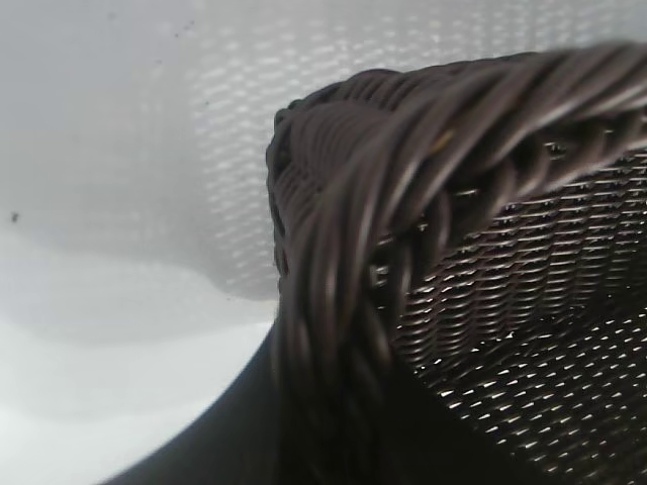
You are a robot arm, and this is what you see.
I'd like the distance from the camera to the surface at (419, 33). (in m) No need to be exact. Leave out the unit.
0.22
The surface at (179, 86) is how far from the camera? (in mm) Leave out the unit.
190
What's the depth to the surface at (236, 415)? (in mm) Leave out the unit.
77
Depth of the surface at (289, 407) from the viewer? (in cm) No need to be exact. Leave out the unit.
8
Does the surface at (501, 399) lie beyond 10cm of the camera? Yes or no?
Yes
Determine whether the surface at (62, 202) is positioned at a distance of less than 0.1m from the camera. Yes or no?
No
